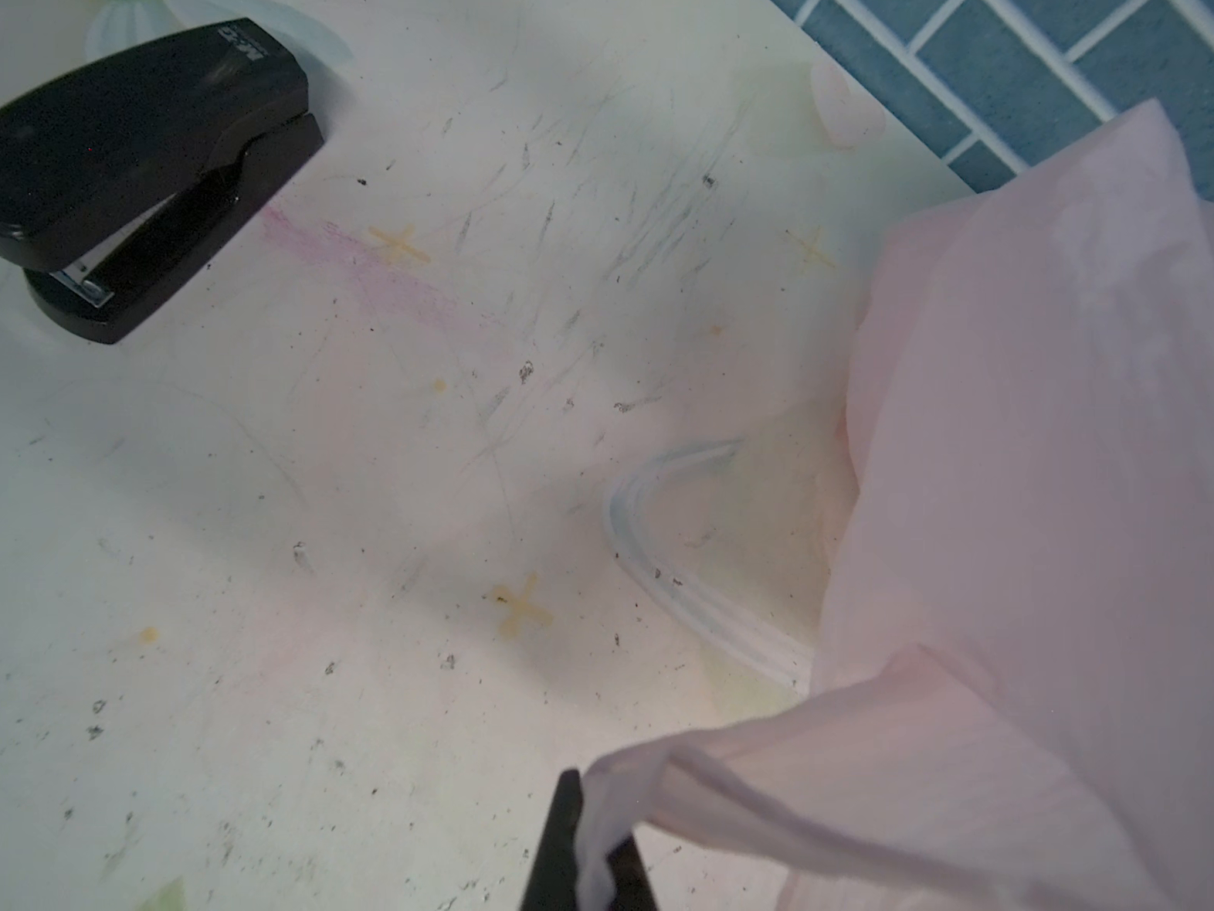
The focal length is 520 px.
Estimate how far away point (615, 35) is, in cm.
25.4
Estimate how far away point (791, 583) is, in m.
0.225
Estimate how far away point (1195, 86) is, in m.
0.260
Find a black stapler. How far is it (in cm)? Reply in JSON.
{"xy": [115, 175], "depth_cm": 13.7}
